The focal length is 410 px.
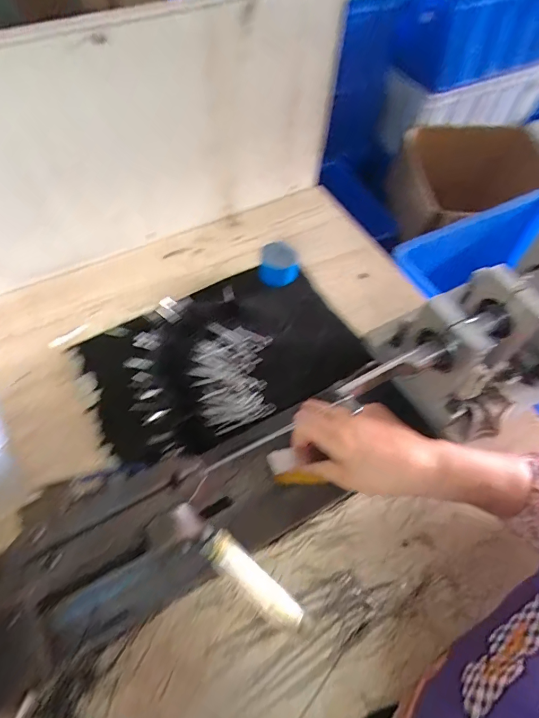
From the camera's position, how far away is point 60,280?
22.26 inches

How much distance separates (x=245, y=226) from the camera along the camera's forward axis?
2.059ft

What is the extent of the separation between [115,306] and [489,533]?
0.503m

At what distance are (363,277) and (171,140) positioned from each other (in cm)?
31.1

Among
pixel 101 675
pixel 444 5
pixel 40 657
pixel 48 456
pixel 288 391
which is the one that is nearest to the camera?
pixel 40 657

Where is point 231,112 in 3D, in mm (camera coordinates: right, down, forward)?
(-49, -321, 537)

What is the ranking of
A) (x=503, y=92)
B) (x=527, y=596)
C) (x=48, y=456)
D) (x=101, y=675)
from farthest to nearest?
(x=503, y=92) > (x=48, y=456) > (x=101, y=675) > (x=527, y=596)

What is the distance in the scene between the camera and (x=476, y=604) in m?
0.380

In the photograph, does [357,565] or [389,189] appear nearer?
[357,565]

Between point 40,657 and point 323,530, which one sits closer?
point 40,657

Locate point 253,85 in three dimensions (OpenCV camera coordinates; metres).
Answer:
(-0.020, -0.343, 0.516)

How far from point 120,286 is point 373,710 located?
21.01 inches

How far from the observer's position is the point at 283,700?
0.340 meters

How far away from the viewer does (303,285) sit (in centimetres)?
56.0

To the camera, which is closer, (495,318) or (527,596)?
(527,596)

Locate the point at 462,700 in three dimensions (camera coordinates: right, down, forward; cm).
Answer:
(10.9, 19.3, 23.2)

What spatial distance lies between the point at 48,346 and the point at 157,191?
24.9cm

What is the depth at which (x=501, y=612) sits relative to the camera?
11.05 inches

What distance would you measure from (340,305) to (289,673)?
0.401 meters

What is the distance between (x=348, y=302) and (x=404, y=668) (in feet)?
1.300

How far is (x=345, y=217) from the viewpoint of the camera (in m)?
0.641

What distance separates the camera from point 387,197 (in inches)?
58.90

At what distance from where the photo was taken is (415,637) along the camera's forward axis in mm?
365
